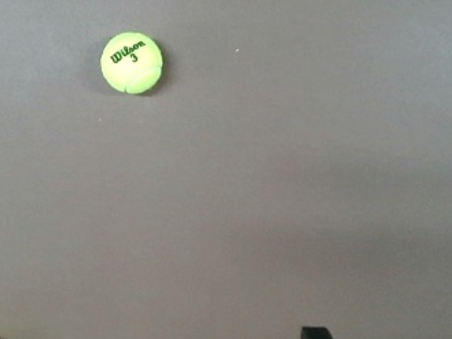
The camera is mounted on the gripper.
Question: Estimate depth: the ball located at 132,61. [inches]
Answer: ~22.7 in

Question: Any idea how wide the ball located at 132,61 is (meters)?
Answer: ~0.068 m

